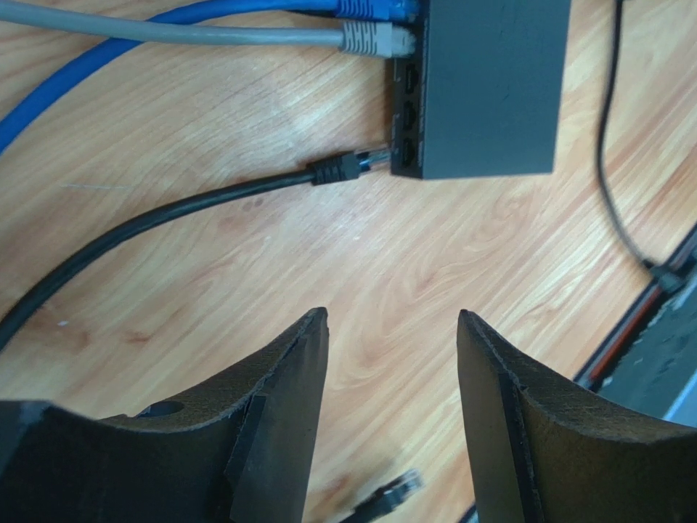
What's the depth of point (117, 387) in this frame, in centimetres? about 20.5 centimetres
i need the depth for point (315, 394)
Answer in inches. about 5.0 inches
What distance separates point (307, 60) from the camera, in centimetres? about 21.0 centimetres
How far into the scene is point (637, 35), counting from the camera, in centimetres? about 30.9 centimetres
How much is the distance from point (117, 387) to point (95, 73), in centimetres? about 12.3 centimetres
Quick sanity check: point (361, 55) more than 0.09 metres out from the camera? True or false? true
